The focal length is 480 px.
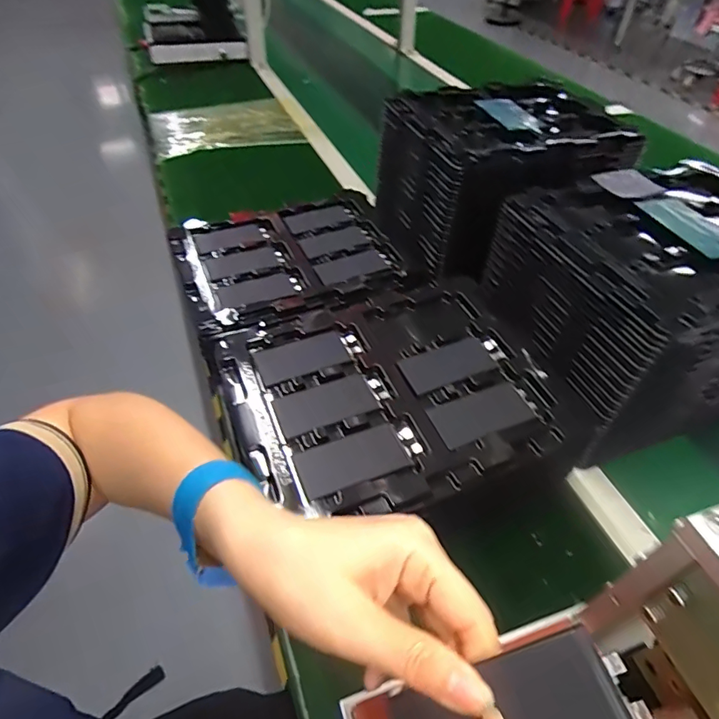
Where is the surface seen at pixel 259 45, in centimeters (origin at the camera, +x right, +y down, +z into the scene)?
(-26.6, -83.2, 128.1)

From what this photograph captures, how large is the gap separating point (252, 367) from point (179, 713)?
0.38 m

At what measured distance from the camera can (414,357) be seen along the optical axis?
1.463 ft

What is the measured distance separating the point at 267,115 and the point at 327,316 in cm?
80.6

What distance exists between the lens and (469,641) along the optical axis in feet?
0.64

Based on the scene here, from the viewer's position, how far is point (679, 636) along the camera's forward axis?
0.21 m

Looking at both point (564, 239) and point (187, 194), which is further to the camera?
point (187, 194)

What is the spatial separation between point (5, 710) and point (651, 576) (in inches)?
11.95

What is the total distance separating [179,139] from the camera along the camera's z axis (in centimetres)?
104.8

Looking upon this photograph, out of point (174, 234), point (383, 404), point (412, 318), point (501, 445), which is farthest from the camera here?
point (174, 234)

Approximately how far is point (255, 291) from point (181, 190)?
2.150 ft

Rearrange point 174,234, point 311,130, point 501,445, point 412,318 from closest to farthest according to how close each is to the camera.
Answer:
point 501,445
point 412,318
point 174,234
point 311,130

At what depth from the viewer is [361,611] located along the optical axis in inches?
7.69

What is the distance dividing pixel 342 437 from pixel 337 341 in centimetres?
10.7

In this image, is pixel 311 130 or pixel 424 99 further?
pixel 311 130

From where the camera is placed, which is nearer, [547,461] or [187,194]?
[547,461]

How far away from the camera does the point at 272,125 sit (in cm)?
105.4

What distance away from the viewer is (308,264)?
58.7 centimetres

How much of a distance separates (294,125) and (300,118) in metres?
0.06

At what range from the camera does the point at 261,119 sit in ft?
3.54

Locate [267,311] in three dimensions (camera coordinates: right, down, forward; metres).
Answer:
(-0.100, -0.052, 0.529)

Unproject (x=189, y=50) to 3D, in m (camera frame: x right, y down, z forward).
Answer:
(-0.487, -0.881, 1.379)

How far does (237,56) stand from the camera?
1.34 m
